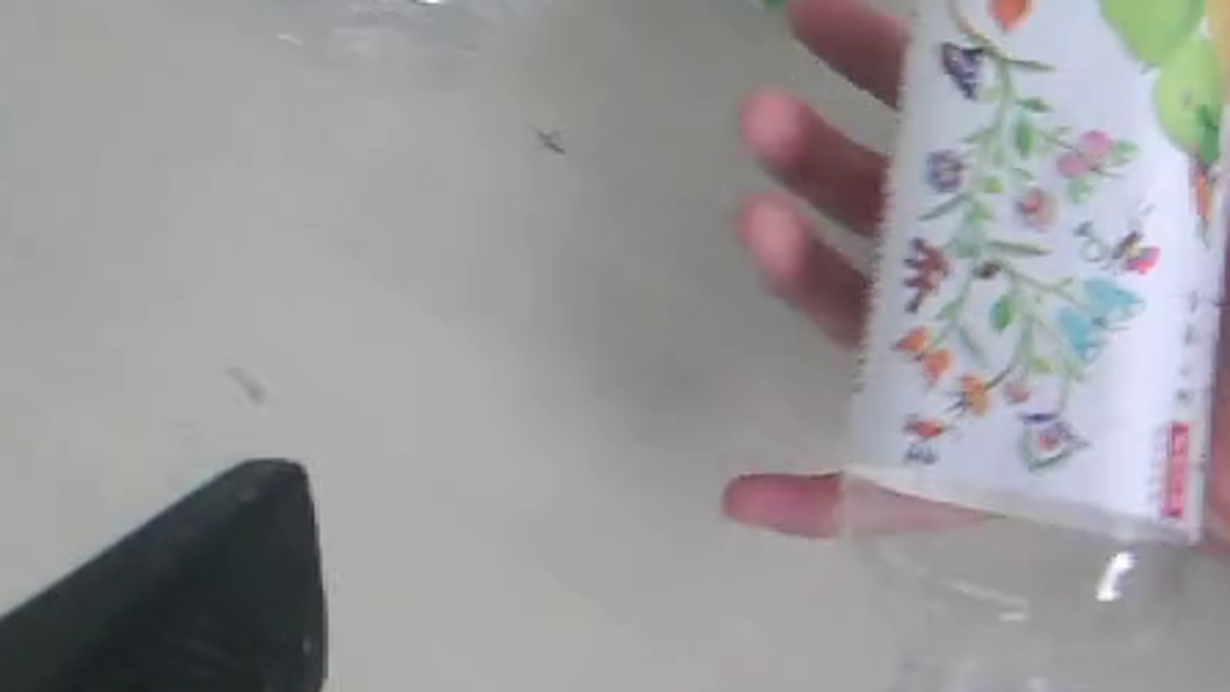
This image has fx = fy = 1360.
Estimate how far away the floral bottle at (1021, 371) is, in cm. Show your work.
True size ≈ 5.3 cm
Endpoints: (867, 355), (1213, 391)
Apparent size = √((1213 - 867)² + (391 - 355)²) = 348 px
Depth = focal length × true size / apparent size = 1360 × 5.3 / 348 = 20.7 cm
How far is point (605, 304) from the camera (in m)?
0.373
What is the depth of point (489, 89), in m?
0.391
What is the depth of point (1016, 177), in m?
0.210
